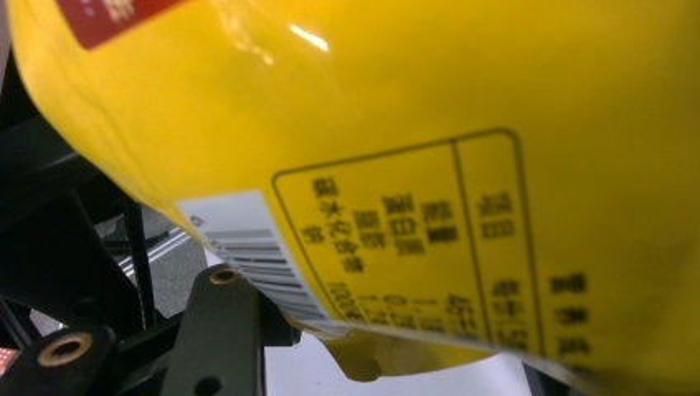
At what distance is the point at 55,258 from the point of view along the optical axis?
272mm

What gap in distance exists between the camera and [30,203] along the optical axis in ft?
0.723

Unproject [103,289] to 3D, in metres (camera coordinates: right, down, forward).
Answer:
(-0.224, 0.084, 0.324)

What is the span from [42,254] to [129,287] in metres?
0.099

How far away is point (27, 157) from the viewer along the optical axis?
0.222 meters

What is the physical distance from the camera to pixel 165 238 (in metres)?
1.265

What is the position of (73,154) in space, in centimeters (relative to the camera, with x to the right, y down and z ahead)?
(-17.2, -2.7, 22.2)

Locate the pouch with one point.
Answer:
[413,165]

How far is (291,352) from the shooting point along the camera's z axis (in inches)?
6.94

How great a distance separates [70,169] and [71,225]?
7.2 centimetres

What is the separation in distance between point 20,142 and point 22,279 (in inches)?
4.08

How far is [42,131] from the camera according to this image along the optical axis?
24.0 cm

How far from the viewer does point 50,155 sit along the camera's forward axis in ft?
0.726

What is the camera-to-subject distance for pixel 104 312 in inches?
13.30
